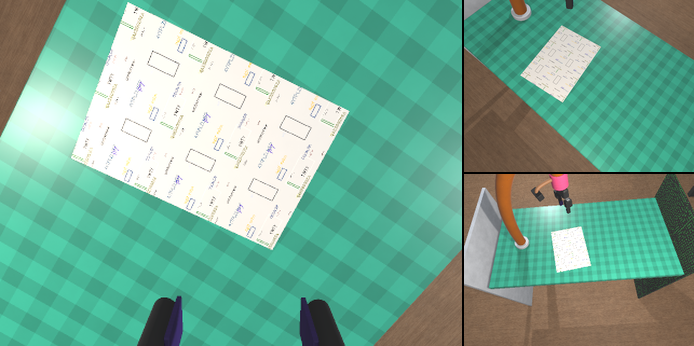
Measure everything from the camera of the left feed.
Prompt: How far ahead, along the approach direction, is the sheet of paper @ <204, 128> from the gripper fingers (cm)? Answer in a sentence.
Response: In the gripper's forward direction, the gap from the tips to the sheet of paper @ <204, 128> measures 27.5 cm.

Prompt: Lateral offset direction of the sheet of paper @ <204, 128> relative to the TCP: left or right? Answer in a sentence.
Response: The side of the gripper that the sheet of paper @ <204, 128> is on is the left.

